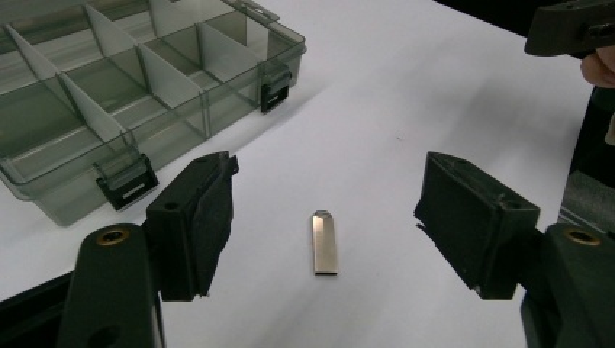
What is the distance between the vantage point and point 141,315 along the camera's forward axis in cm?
5.0

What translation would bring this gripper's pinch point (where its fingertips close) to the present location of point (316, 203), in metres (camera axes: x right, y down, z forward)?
(-0.004, 0.017, 0.086)

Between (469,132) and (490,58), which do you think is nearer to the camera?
(469,132)

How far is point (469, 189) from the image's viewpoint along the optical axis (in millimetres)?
77

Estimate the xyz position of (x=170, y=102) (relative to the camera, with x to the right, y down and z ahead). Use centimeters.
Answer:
(-9.6, -5.1, 22.0)

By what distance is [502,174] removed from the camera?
0.239 metres

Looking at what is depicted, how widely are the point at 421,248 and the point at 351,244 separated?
43 millimetres

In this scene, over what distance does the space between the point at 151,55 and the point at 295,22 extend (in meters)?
0.181

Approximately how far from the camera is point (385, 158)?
23.0 cm

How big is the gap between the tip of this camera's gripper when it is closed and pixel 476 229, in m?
0.049

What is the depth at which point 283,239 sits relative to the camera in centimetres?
17.9

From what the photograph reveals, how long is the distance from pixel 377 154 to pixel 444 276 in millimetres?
93

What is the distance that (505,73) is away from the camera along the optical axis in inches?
13.18

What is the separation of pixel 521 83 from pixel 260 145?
0.289m

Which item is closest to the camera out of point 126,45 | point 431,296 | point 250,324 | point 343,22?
point 250,324

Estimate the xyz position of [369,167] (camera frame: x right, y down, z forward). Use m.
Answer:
(0.043, -0.005, 0.223)

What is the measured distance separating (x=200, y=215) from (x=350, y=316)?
11.5 centimetres

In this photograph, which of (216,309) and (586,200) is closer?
(216,309)

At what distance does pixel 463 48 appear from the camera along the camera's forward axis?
1.159 ft

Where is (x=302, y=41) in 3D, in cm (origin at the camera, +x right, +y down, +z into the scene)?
(-0.4, -9.9, 23.3)

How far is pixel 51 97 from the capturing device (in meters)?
0.180

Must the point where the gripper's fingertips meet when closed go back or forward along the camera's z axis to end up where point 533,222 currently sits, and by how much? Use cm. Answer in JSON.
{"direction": "back", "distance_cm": 4.4}

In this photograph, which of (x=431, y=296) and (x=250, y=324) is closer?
(x=250, y=324)

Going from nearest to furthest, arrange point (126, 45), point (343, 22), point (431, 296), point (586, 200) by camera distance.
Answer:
point (431, 296) < point (126, 45) < point (343, 22) < point (586, 200)

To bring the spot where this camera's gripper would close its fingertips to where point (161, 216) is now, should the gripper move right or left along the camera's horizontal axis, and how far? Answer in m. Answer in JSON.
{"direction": "left", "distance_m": 0.042}

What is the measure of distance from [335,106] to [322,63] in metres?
0.060

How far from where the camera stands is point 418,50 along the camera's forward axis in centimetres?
33.6
